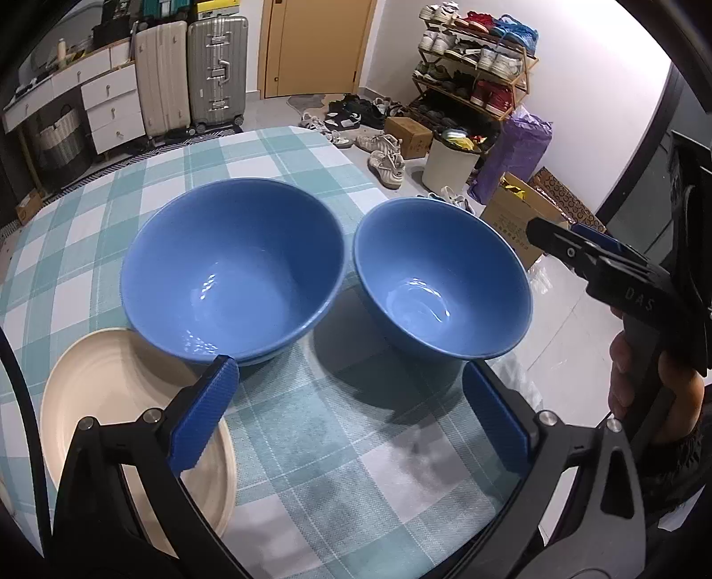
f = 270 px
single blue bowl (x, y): column 441, row 285
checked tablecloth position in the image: column 338, row 468
